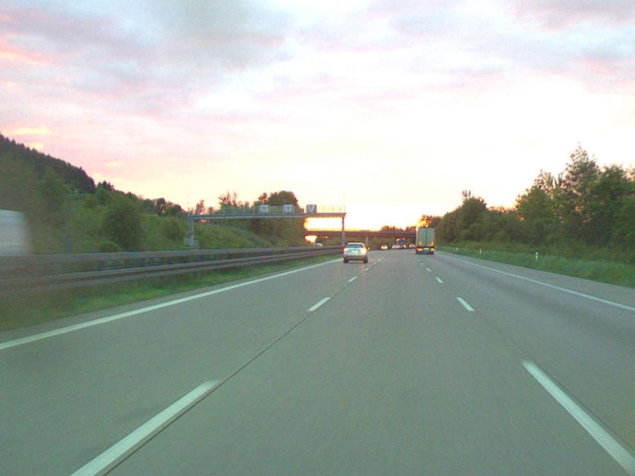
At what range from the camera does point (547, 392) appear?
10.6 m

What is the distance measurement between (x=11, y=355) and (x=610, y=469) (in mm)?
9687

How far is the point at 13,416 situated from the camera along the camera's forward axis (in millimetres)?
9466

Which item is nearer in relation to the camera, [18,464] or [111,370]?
[18,464]

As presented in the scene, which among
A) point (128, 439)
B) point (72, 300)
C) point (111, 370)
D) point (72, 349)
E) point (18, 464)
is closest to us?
point (18, 464)

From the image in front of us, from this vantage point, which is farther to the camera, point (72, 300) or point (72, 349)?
point (72, 300)

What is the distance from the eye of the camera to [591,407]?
9528mm

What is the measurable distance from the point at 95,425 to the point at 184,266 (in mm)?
26251

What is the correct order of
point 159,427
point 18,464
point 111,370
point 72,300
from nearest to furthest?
point 18,464 → point 159,427 → point 111,370 → point 72,300

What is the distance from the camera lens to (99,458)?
7500 mm

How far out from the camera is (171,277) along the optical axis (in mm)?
34846

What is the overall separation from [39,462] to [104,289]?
1999 cm

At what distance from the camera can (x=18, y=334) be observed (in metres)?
17.7

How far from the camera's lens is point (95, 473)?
7.09m

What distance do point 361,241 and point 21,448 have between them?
69.4 meters

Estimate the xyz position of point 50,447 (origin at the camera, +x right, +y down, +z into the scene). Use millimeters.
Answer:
(-1979, 1491, 7924)

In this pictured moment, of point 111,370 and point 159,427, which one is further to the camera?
point 111,370

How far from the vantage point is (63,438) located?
8.32 metres

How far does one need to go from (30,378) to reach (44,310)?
9436mm

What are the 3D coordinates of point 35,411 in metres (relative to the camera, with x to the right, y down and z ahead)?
(-2.54, 1.51, 9.68)

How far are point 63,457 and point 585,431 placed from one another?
13.4 feet

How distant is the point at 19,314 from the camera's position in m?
20.4

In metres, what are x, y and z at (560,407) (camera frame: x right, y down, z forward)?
(2.30, 1.53, 9.53)
